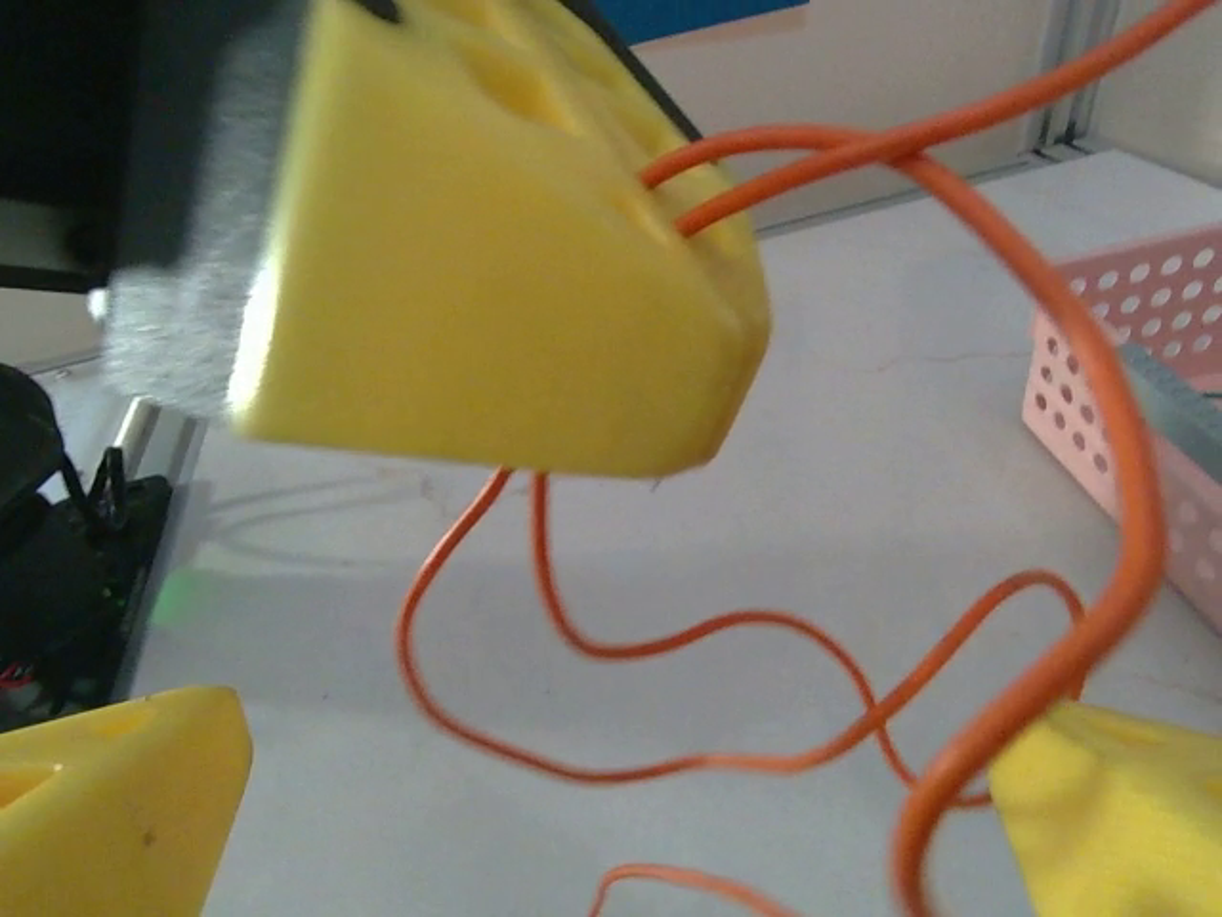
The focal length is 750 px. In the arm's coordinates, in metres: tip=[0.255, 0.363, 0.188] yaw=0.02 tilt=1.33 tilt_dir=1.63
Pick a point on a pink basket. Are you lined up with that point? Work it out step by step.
Pink basket: pixel (1156, 291)
Spot straight below the gripper: (618, 726)
Error right in the picture ≈ 0.230 m
Error up in the picture ≈ 0.256 m
Picture right, in the arm's axes = (cos(yaw), sin(yaw)) = (cos(0.02), sin(0.02)) = (1.000, 0.020)
Picture up, in the arm's axes = (-sin(yaw), cos(yaw)) = (-0.020, 1.000)
Move = error right * picture right + error up * picture up = 0.230 * (1.000, 0.020) + 0.256 * (-0.020, 1.000) = (0.225, 0.261) m
Goal = tip + move = (0.255, 0.363) + (0.225, 0.261) = (0.480, 0.624) m
Distance to move = sqrt(0.225^2 + 0.261^2) = 0.345 m
Lined up (within 0.02 m)? 0.345 >= 0.02, so no
